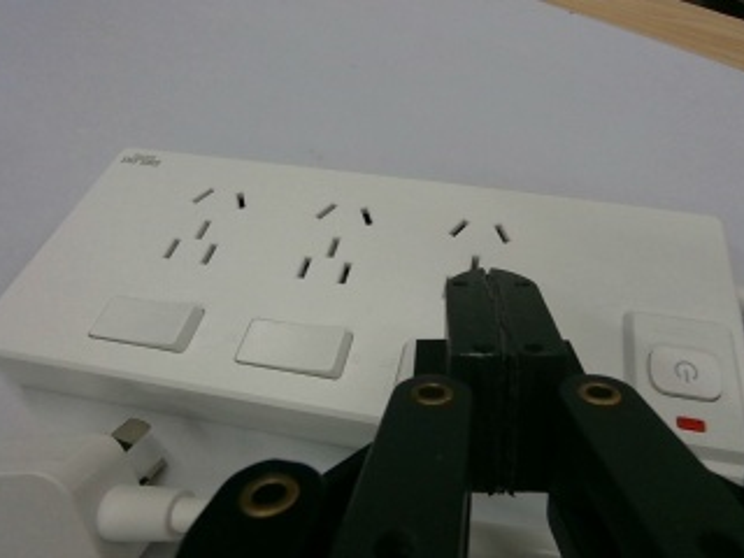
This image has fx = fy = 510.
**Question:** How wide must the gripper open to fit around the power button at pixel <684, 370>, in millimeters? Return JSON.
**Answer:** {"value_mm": 12}

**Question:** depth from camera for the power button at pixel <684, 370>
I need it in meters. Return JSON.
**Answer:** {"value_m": 0.128}

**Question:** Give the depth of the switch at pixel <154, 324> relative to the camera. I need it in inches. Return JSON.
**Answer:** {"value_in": 5.5}

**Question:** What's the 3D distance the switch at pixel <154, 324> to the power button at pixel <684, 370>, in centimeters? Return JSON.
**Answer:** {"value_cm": 14.2}

